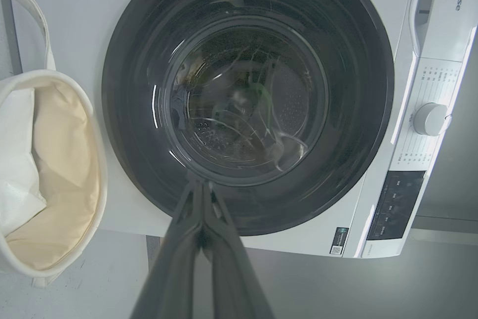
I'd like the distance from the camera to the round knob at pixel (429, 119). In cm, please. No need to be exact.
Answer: 40 cm.
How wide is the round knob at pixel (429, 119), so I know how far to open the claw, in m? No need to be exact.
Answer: 0.06 m.
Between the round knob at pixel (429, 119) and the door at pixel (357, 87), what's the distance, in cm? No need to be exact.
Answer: 14 cm.
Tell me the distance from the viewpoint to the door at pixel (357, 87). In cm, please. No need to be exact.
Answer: 39 cm.
